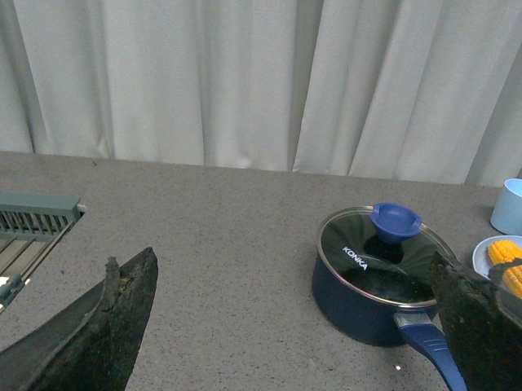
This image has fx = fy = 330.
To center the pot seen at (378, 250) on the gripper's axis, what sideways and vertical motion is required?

right by 133 millimetres, down by 183 millimetres

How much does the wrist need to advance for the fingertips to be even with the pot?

~232 millimetres

